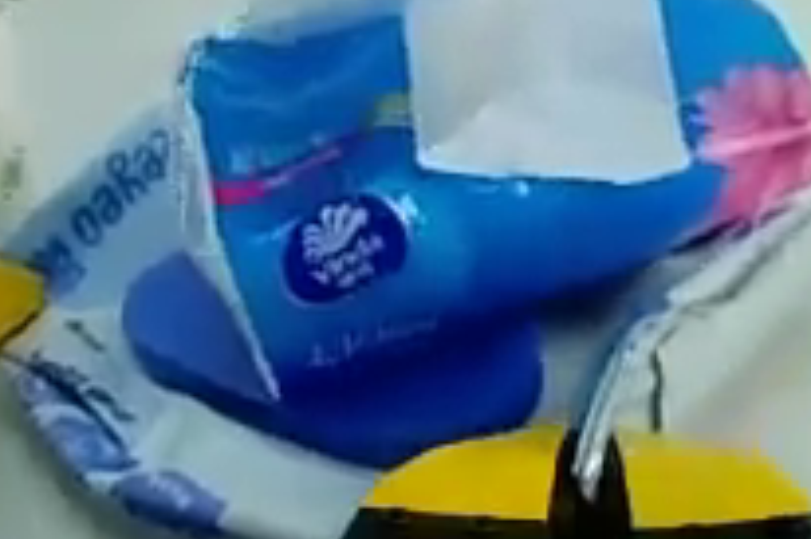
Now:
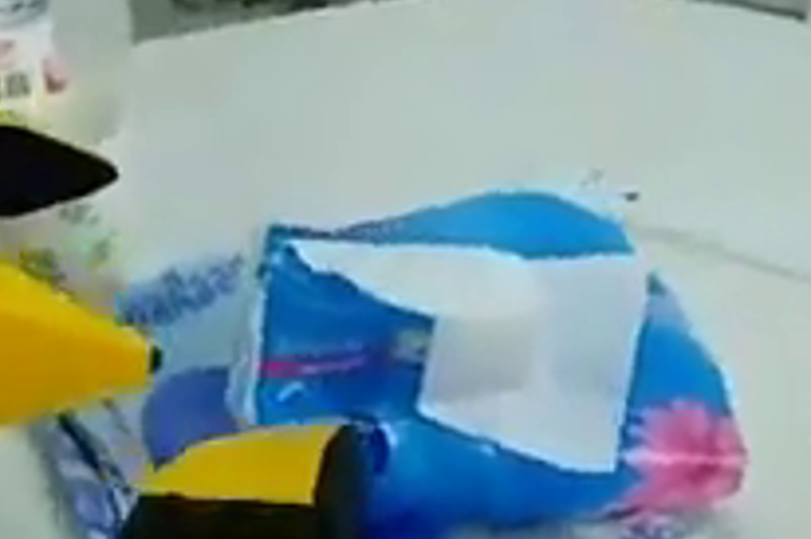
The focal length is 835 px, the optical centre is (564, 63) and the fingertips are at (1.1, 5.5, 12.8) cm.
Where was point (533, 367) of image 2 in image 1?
[540, 58]
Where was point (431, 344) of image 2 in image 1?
[410, 78]
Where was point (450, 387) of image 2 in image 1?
[446, 115]
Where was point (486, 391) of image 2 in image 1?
[492, 103]
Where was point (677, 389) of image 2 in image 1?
[727, 59]
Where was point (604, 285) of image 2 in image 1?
out of view
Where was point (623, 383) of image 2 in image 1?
[670, 68]
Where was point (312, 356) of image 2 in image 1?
[276, 164]
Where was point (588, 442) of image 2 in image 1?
[643, 141]
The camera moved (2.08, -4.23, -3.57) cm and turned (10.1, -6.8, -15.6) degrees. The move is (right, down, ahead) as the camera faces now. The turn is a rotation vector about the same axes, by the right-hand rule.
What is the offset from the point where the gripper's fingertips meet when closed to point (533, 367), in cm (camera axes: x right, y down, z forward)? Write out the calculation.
Match in image 1: (540, 58)
Lens distortion: too large to triangulate
Depth ~ 20.3 cm
Right of the camera ~ -0.8 cm
Down from the camera ~ 7.8 cm
From the fingertips = (right, down, depth) - fingertips = (-0.8, 7.8, 20.3) - (1.1, 5.5, 12.8) = (-1.9, 2.3, 7.5) cm
Between the fingers? no
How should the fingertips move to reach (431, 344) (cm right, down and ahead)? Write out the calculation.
Match in image 1: (410, 78)
Lens distortion: too large to triangulate
Depth ~ 19.8 cm
Right of the camera ~ -3.3 cm
Down from the camera ~ 7.0 cm
From the fingertips = (right, down, depth) - fingertips = (-3.3, 7.0, 19.8) - (1.1, 5.5, 12.8) = (-4.4, 1.5, 7.0) cm
Between the fingers? no
